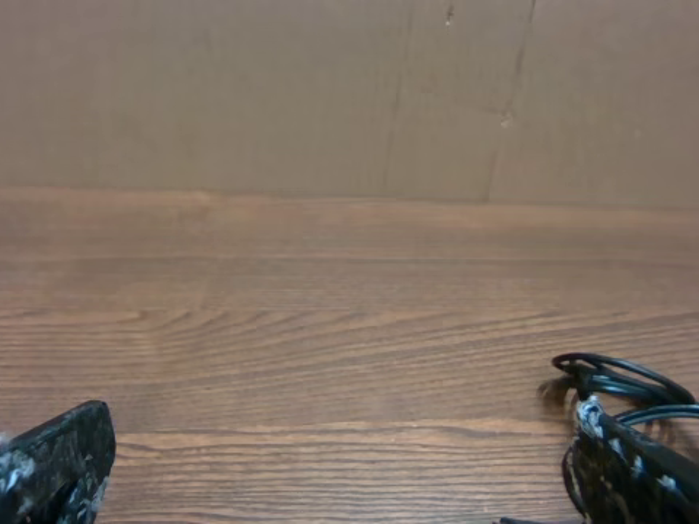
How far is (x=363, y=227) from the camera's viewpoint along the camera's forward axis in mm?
551

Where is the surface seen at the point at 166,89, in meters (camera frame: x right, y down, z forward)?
(-0.209, -0.197, 0.539)

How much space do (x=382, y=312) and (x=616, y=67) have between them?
1.521 feet

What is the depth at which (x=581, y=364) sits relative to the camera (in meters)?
0.337

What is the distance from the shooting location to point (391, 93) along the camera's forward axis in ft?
1.887

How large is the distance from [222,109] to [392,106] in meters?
0.205

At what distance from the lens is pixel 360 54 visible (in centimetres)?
54.9

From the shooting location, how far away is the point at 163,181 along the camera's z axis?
0.590 m

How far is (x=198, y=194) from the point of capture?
0.590 meters

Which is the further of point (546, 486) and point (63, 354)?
point (63, 354)

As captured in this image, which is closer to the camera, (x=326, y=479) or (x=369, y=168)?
(x=326, y=479)

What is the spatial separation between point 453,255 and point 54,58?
0.481 meters

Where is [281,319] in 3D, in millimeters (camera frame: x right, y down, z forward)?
(-56, 47, 391)

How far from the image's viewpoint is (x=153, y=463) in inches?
10.60

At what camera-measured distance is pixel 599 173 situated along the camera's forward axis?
66.8cm

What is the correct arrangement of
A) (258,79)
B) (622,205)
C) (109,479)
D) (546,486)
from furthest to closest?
(622,205) > (258,79) > (546,486) > (109,479)

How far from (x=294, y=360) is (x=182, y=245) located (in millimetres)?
203
